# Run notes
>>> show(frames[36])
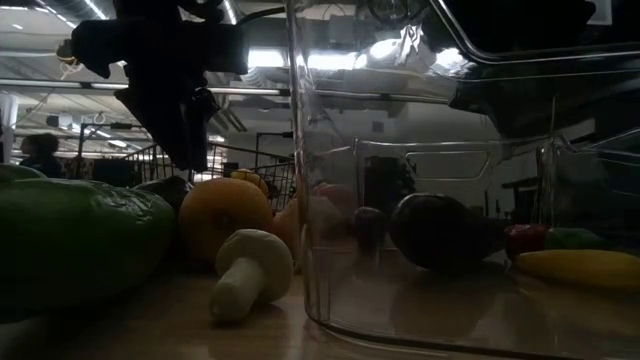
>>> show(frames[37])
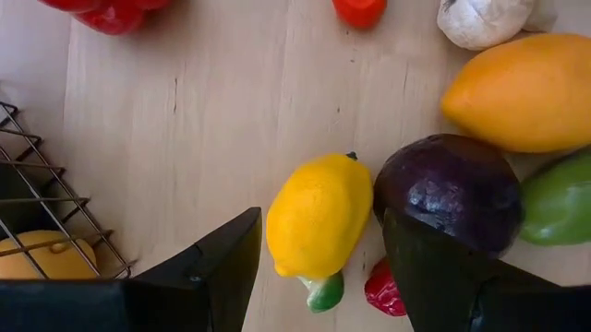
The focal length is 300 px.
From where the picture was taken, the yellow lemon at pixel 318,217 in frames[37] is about 14 cm away.
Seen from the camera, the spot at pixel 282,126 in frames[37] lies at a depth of 18 cm.
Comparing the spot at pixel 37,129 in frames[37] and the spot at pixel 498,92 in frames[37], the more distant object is the spot at pixel 37,129 in frames[37].
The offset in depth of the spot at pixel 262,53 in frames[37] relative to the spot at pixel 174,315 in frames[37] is 14 cm.
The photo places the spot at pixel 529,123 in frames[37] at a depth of 13 cm.
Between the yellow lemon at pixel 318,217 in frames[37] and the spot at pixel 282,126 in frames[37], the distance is 7 cm.
